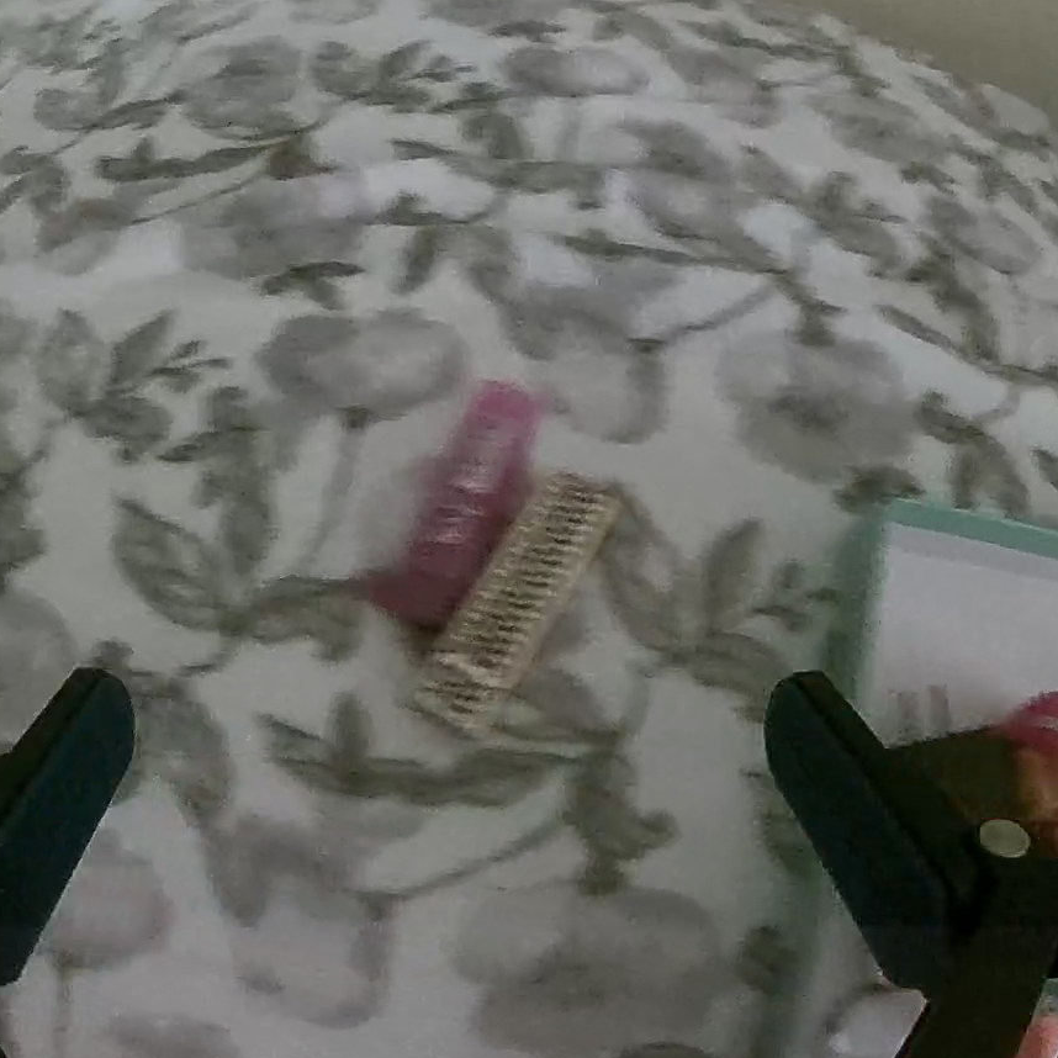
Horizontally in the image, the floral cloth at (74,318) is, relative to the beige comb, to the left.
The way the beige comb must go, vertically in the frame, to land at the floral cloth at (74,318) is up.
